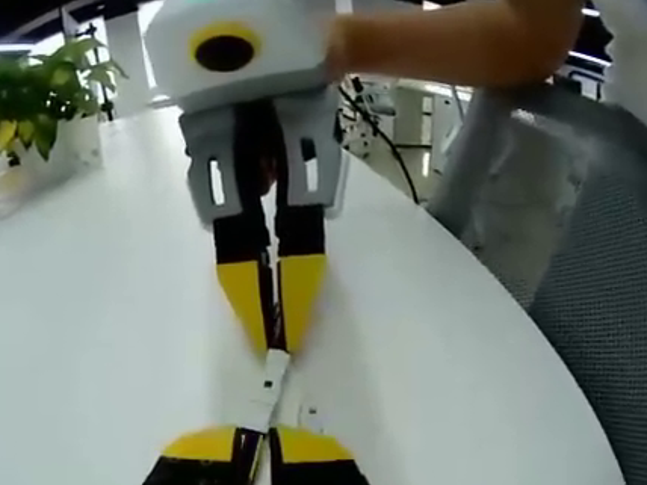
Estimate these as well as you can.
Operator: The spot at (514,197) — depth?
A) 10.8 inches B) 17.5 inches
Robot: A)
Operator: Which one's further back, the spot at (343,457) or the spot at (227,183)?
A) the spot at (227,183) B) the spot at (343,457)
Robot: A)
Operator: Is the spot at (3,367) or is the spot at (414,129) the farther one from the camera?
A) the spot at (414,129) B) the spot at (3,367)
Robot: A)
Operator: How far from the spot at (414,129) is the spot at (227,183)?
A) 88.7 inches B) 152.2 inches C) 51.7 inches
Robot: B)
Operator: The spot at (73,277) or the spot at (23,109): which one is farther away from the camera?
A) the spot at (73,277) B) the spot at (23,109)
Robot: B)
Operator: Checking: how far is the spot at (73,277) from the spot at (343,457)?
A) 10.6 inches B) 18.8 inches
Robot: A)
